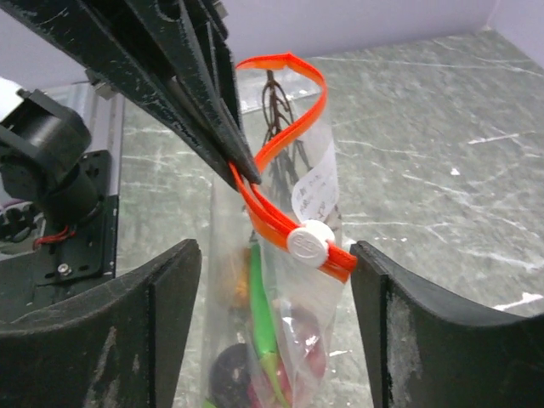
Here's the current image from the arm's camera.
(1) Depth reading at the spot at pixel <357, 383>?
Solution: roughly 12.8 inches
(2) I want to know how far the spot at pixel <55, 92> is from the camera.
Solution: roughly 24.8 inches
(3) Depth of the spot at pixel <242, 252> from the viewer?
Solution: roughly 16.4 inches
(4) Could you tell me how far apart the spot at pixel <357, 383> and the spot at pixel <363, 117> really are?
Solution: roughly 14.6 inches
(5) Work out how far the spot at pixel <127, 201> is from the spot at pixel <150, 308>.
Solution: roughly 16.0 inches
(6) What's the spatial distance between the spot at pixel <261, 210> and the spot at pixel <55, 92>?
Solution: roughly 24.8 inches
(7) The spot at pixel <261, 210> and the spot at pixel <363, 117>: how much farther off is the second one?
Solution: roughly 15.8 inches
